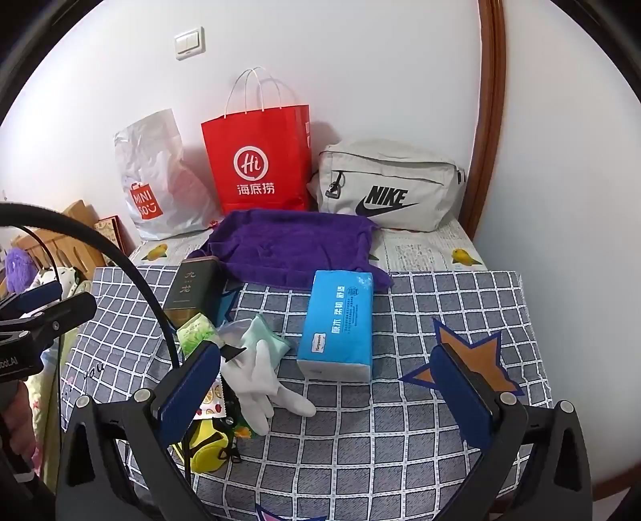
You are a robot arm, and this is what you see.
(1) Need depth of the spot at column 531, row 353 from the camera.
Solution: Depth: 293 millimeters.
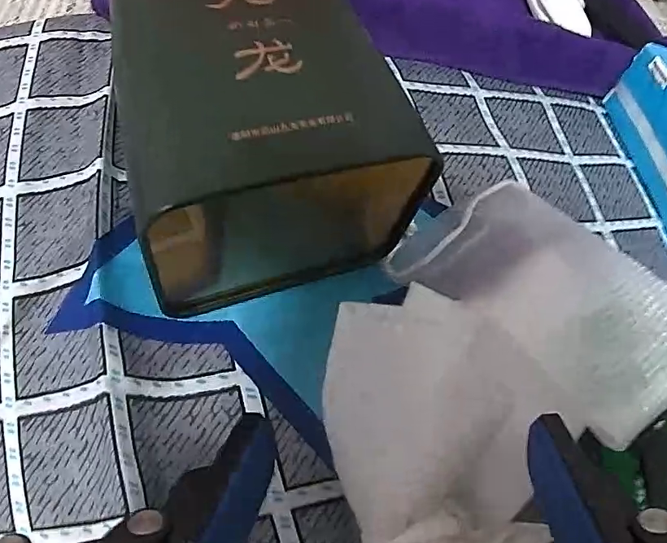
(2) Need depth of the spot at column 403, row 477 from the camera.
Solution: Depth: 105 millimeters.
